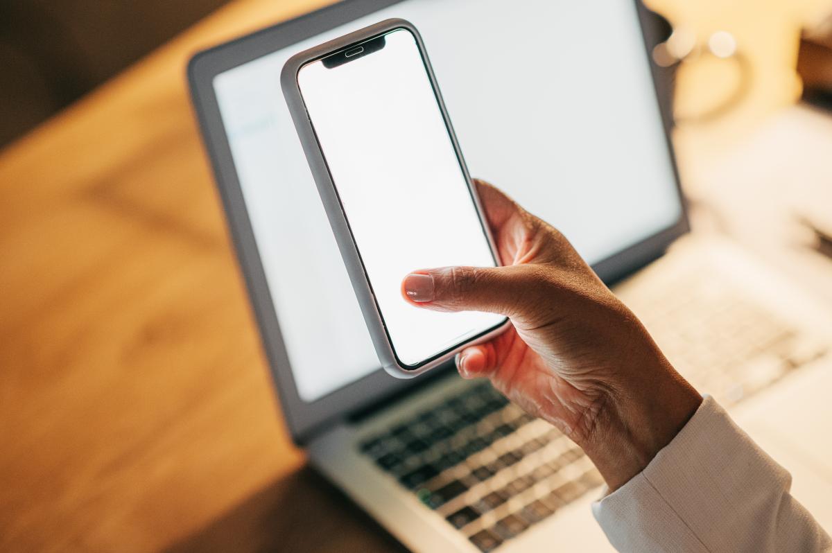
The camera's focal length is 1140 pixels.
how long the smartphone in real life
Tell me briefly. 14.1 cm end to end.
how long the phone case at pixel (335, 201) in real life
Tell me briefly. 13.7 cm end to end.
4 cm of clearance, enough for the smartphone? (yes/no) No
